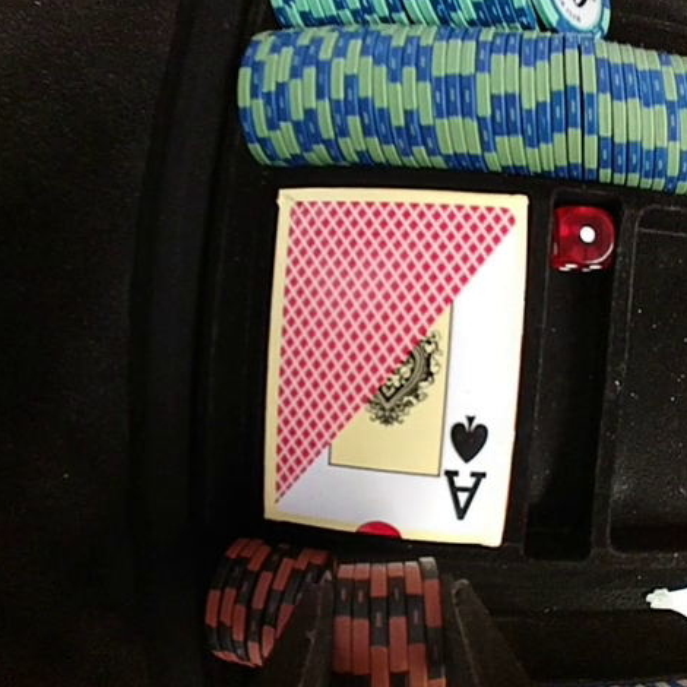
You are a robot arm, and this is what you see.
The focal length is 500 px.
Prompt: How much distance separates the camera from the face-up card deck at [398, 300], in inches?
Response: approx. 4.9 inches

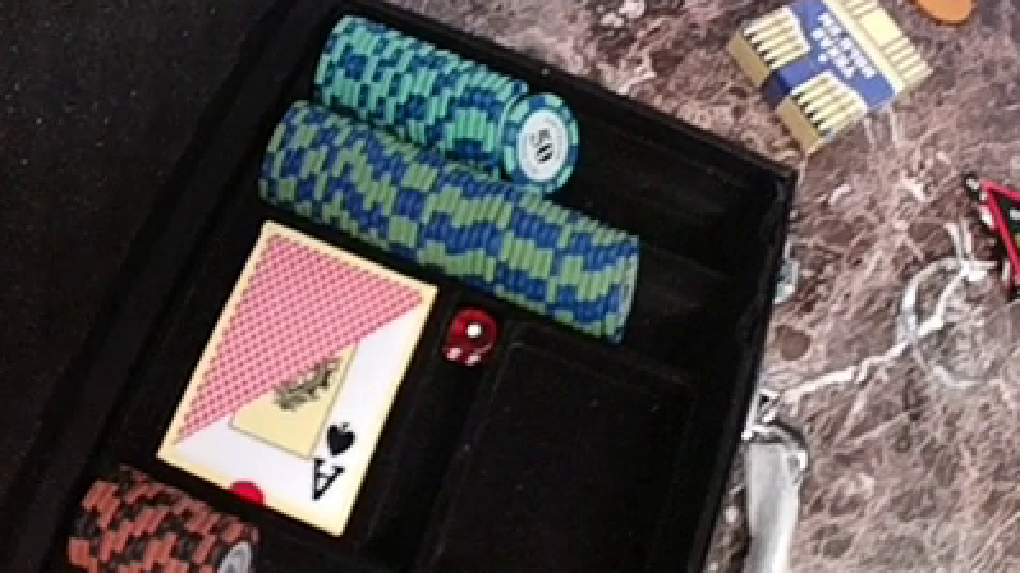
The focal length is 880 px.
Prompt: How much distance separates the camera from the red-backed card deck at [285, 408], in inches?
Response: approx. 10.8 inches

